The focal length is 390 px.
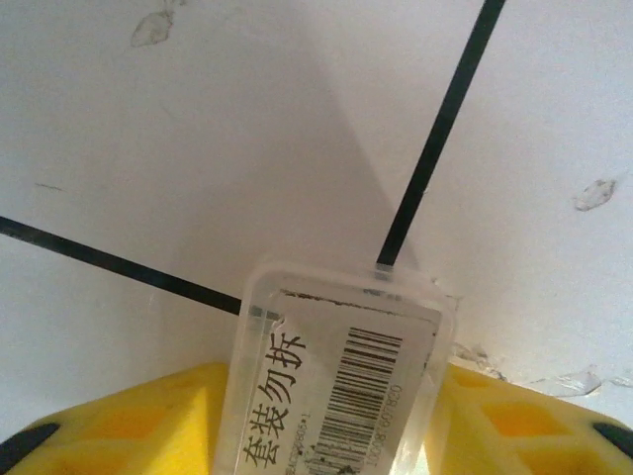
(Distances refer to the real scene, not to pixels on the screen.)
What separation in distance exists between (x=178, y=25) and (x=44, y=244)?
0.056 metres

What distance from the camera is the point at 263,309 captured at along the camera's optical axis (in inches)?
2.82

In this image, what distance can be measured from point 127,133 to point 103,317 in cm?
4.3

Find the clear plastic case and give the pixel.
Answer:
(341, 295)

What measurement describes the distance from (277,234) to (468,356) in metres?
0.054

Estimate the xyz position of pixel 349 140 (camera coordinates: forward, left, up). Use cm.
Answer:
(8.2, -0.7, 2.1)

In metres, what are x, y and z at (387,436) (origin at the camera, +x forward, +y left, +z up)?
(0.079, -0.015, -0.040)

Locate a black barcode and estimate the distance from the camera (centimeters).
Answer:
(368, 380), 7.5 centimeters

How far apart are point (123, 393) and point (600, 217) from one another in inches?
4.16

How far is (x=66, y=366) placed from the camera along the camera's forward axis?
0.308 feet

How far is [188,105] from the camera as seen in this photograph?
81 millimetres

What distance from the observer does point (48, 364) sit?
0.094m

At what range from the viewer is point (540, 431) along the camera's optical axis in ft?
0.227

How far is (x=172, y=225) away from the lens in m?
0.086

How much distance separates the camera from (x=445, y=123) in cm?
8.1

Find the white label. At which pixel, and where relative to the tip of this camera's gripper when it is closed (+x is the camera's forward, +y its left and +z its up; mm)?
(288,397), offset (-18, 7, 4)

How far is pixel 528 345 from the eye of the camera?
0.092 metres
